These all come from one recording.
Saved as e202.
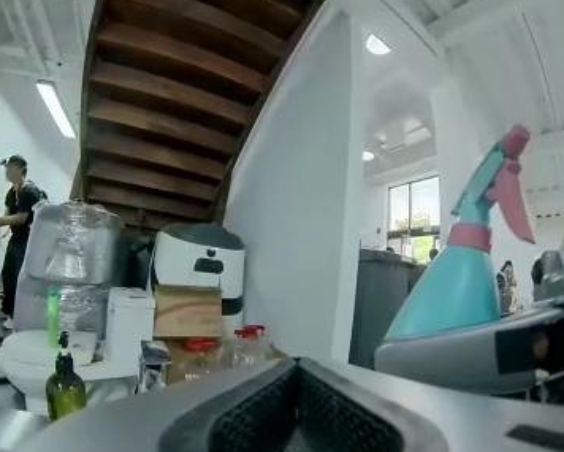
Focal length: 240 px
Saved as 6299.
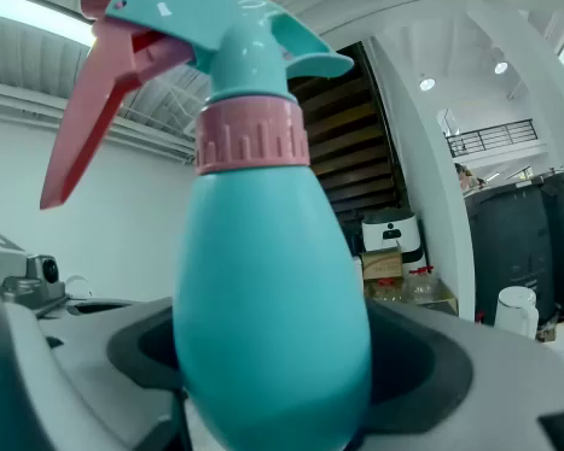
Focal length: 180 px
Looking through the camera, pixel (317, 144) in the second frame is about 2.1 m away.
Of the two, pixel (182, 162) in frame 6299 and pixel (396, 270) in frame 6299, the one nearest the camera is pixel (396, 270) in frame 6299.
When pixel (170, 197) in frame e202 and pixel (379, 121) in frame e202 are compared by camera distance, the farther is pixel (379, 121) in frame e202.
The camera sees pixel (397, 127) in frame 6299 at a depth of 1.6 m.
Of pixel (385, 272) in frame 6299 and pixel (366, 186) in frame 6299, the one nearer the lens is pixel (385, 272) in frame 6299.
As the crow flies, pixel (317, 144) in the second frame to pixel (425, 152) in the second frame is 1.4 m.
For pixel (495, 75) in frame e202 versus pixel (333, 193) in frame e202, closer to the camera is pixel (333, 193) in frame e202.
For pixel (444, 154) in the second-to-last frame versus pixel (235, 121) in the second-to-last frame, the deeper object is pixel (235, 121) in the second-to-last frame.
